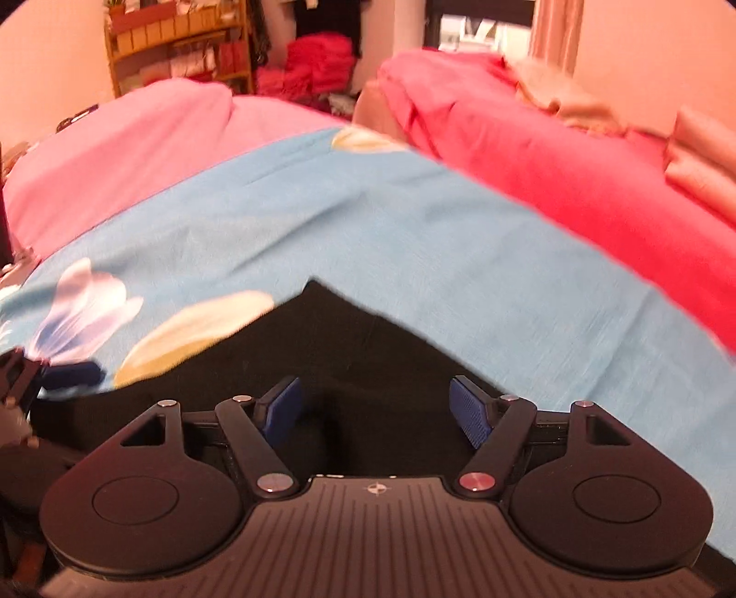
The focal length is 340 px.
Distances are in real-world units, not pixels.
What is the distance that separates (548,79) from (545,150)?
382mm

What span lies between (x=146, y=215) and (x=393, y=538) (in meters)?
0.406

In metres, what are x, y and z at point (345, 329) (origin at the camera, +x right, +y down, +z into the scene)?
(-0.020, 0.020, 0.230)

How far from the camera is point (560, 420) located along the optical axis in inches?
3.04

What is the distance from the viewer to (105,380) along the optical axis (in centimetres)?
19.1

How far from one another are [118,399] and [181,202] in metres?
0.257

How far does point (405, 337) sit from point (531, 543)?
0.184 meters

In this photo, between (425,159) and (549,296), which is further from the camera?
(425,159)

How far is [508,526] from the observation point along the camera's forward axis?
4.4 cm

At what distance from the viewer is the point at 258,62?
1446mm

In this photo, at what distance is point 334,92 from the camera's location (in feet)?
5.861

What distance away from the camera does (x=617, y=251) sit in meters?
0.567

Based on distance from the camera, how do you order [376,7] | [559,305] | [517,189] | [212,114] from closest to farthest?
[559,305] < [212,114] < [517,189] < [376,7]

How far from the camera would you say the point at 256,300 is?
0.253 meters

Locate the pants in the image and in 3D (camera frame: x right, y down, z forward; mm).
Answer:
[350,350], at (-16, 33, 219)

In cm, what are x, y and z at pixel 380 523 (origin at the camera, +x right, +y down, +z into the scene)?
(0.1, 3.6, 4.7)

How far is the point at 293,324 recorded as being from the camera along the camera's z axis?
0.235 metres

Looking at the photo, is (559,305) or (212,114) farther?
(212,114)
